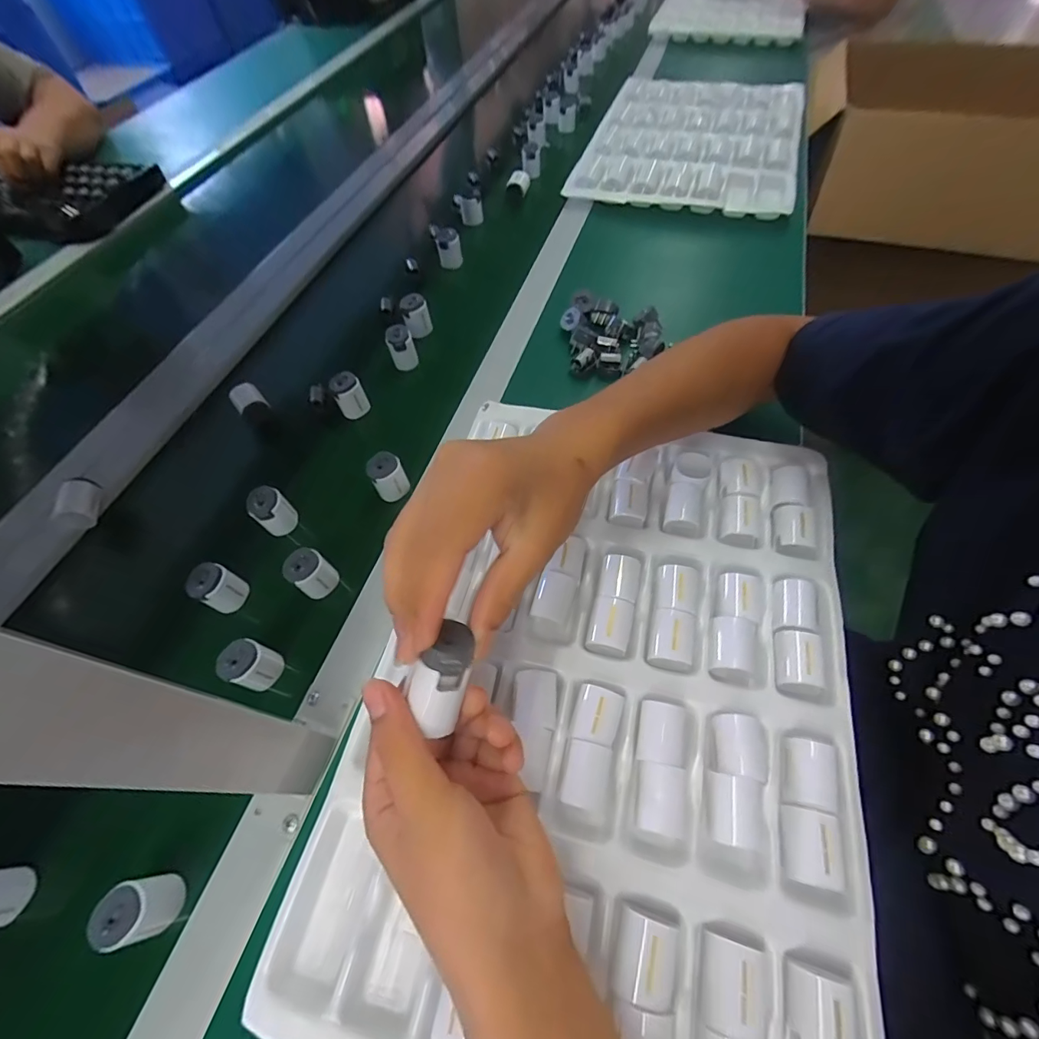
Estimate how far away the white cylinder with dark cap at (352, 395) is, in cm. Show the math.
Endpoints: (338, 372), (361, 418)
Real size ≈ 5.5 cm
Size in the image = √((361 - 338)² + (418 - 372)²) = 51 px
Focal length ≈ 460 px
Distance = focal length × real size / size in the image = 460 × 5.5 / 51 = 49.6 cm
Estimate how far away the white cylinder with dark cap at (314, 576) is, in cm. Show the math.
Endpoints: (289, 554), (331, 592)
Real size ≈ 4.7 cm
Size in the image = √((331 - 289)² + (592 - 554)²) = 57 px
Distance = focal length × real size / size in the image = 460 × 4.7 / 57 = 37.9 cm
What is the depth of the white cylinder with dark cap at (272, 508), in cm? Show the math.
Endpoints: (251, 490), (292, 531)
Real size ≈ 5.3 cm
Size in the image = √((292 - 251)² + (531 - 490)²) = 58 px
Distance = focal length × real size / size in the image = 460 × 5.3 / 58 = 42.0 cm
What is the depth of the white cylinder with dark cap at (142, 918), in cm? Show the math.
Endpoints: (86, 929), (186, 892)
Real size ≈ 6.4 cm
Size in the image = √((186 - 86)² + (929 - 892)²) = 107 px
Distance = focal length × real size / size in the image = 460 × 6.4 / 107 = 27.5 cm
